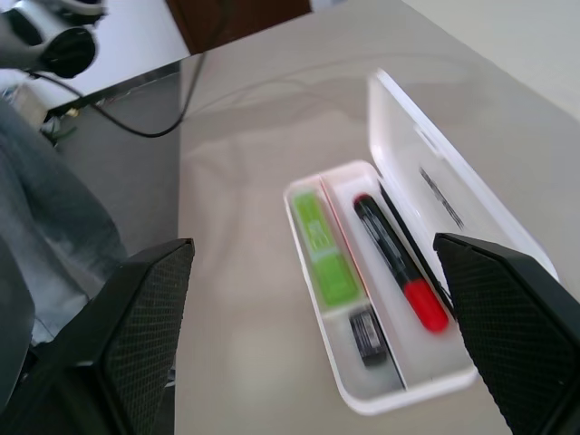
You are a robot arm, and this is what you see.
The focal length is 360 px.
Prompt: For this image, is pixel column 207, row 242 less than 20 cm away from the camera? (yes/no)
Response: No.

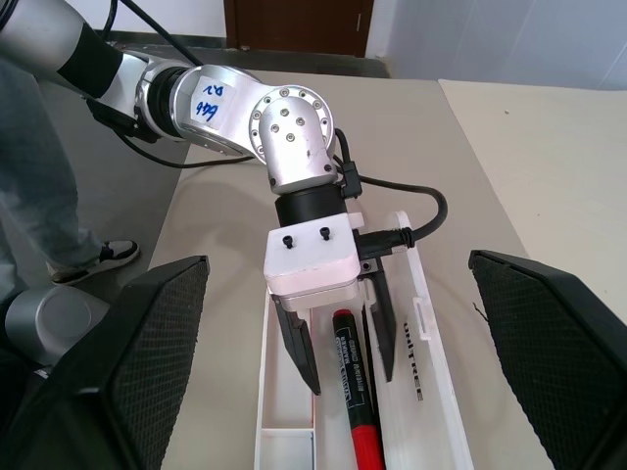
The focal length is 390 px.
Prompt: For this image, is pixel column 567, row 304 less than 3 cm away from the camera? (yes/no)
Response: No.

